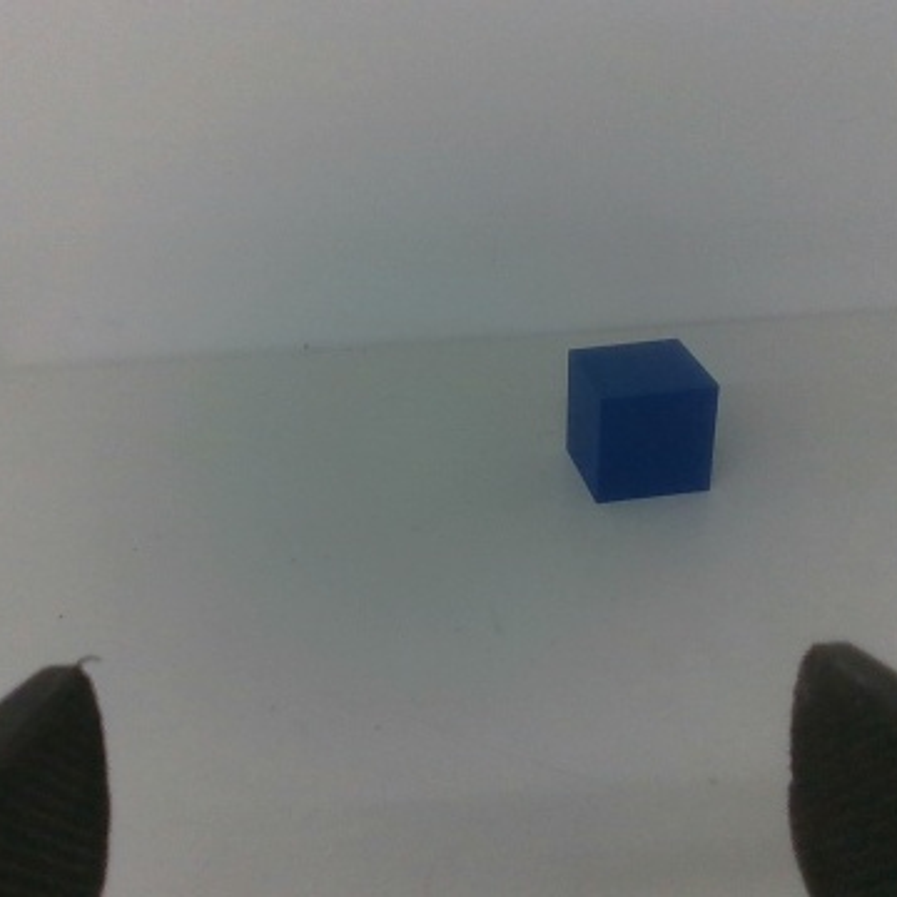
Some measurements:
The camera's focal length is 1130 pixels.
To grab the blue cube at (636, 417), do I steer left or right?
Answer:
right
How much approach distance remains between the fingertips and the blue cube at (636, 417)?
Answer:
33.0 centimetres
